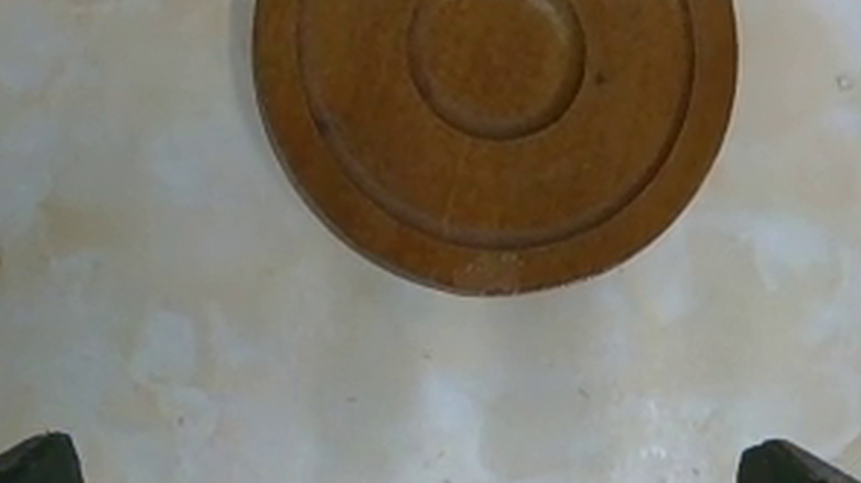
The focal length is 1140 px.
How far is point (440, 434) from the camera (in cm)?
25.8
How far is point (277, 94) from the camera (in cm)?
24.3
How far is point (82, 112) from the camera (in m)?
0.246
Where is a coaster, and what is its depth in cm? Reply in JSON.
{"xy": [493, 45], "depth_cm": 25.4}
